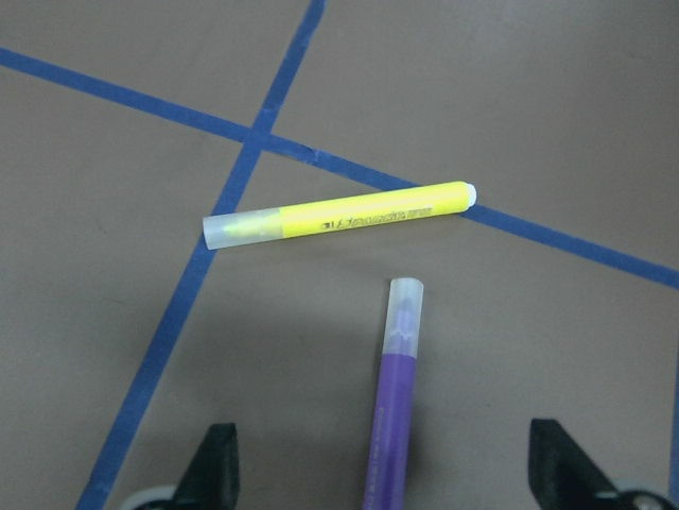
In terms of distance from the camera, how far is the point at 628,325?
0.234 meters

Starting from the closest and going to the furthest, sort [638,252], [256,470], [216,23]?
[256,470], [638,252], [216,23]

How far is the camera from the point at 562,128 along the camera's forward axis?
10.64 inches

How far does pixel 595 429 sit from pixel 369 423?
0.100 m

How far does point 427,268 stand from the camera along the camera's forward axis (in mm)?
232

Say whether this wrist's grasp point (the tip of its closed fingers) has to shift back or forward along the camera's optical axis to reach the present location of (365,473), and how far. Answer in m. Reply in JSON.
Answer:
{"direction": "forward", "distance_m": 0.040}

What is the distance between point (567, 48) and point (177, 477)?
12.02 inches

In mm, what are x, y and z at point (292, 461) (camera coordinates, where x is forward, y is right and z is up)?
(198, -21, -84)

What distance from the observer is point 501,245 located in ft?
0.789

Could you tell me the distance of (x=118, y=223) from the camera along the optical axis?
223mm

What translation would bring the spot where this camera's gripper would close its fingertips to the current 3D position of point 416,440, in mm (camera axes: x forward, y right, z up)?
(46, 19, -20)

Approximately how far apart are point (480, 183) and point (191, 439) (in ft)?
0.591

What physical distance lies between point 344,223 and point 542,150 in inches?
4.71

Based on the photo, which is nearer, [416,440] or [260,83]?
[416,440]

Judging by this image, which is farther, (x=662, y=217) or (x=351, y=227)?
(x=662, y=217)

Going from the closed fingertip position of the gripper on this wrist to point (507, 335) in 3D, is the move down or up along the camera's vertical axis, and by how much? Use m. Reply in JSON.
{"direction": "up", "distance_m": 0.021}

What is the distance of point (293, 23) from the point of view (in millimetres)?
275

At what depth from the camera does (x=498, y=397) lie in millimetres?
215

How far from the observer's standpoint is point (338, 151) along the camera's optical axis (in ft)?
0.818

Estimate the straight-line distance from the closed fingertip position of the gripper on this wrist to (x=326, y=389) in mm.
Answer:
52

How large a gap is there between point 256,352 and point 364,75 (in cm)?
15.8

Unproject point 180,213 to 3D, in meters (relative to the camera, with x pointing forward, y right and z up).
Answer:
(0.228, -0.076, 0.019)

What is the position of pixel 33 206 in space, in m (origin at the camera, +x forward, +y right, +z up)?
(0.221, -0.140, 0.021)

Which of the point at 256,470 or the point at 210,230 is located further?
the point at 210,230

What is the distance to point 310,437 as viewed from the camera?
7.96 inches

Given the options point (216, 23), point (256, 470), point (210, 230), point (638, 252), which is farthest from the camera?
point (216, 23)
